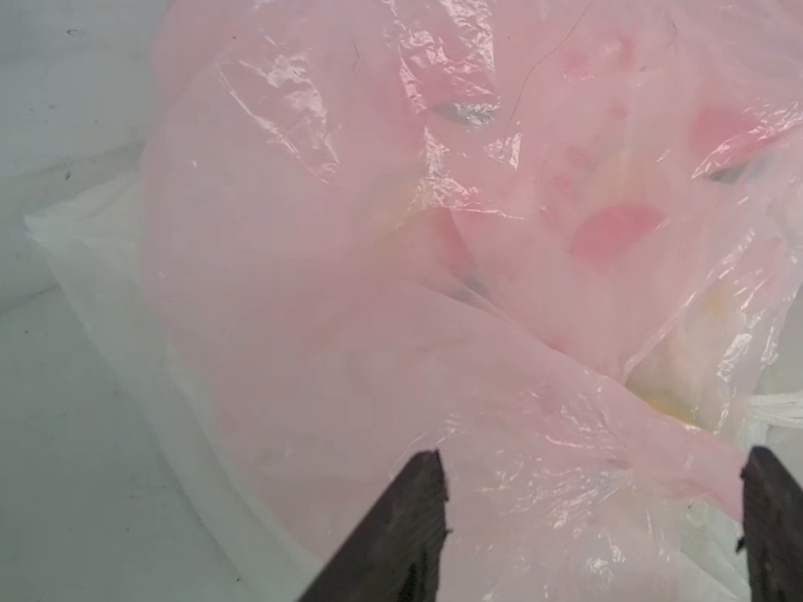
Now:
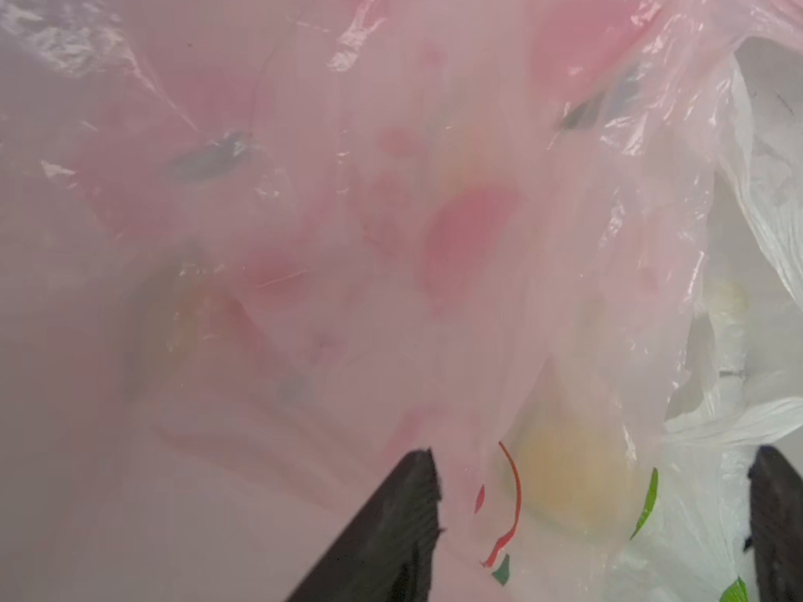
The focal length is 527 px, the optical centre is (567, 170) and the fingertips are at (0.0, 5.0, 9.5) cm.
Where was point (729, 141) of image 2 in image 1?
out of view
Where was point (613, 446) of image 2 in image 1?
[709, 402]
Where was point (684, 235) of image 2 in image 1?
[792, 260]
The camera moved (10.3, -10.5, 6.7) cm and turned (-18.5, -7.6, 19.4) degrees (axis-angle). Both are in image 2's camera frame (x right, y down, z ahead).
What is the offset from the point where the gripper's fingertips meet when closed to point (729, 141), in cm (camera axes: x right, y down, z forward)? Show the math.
Same point in image 1: out of view, so can't triangulate
Depth by eye ≈ 16.7 cm
Right of the camera = (x − centre x) × depth / focal length = (729 − 567) × 16.7 / 527 = 5.1 cm
Down from the camera = (y − centre y) × depth / focal length = (141 − 170) × 16.7 / 527 = -0.9 cm
Offset = (right, down, depth) − fingertips = (5.1, -0.9, 16.7) − (0.0, 5.0, 9.5) = (5.1, -5.9, 7.2) cm
Would the fingertips close on that exact spot? no
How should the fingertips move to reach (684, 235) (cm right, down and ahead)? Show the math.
Same point in image 1: (792, 260)
Lens distortion: small
With the camera's turn undone = (792, 260) rotated by (18.5, 7.6, -19.4) degrees = (875, -9)
Parallax in y = -9 − 235 = -244 px
Pixels from centre = -9 − 170 = -179 px
Depth = (focal length × move down − pixels from centre × move ahead) / parallax = (527 × (-10.5) − (-179) × 6.7) / (-244) = (-5533.5 − (-1199.3)) / (-244) = -4334.2 / (-244) = 17.8 cm
Right of the camera = (x − centre x) × depth / focal length = (684 − 567) × 17.8 / 527 = 4.0 cm
Down from the camera = (y − centre y) × depth / focal length = (235 − 170) × 17.8 / 527 = 2.2 cm
Offset = (right, down, depth) − fingertips = (4.0, 2.2, 17.8) − (0.0, 5.0, 9.5) = (4.0, -2.8, 8.3) cm
Would the fingertips close on that exact spot? no
